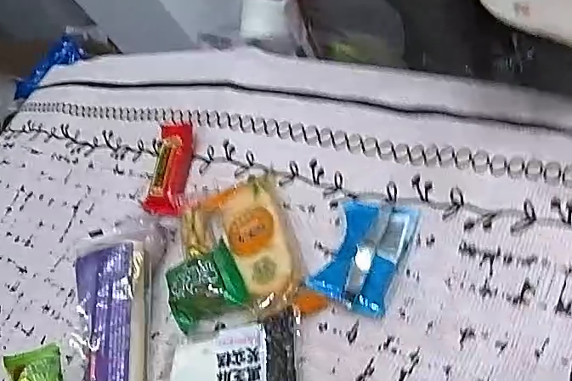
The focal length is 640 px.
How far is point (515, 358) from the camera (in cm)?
26.5
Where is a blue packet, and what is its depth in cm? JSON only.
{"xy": [378, 231], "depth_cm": 33.0}
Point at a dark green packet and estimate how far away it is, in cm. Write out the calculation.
Location: (204, 285)
Endpoints: (170, 304), (238, 269)
Apparent span = √((238 − 170)² + (304 − 269)²) = 76 px
Actual span ≈ 4.4 cm
Depth = focal length × actual span / apparent span = 640 × 4.4 / 76 = 37.1 cm
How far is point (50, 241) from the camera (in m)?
0.519
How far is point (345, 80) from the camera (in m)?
0.412
